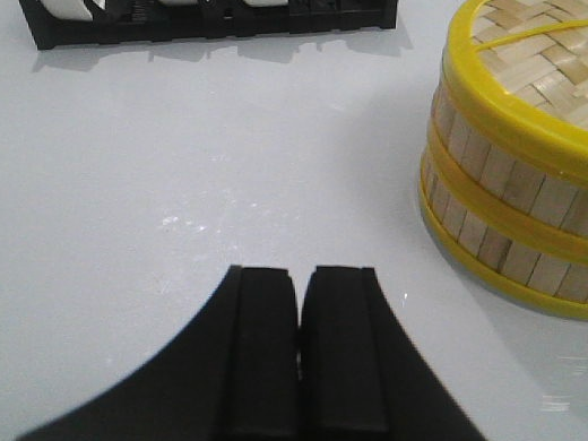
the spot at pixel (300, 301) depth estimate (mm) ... 391
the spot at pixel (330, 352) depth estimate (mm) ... 89
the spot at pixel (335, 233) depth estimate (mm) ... 425
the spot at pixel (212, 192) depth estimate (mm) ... 452
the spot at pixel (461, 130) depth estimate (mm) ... 345
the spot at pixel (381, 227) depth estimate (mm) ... 429
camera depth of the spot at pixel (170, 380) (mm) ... 78
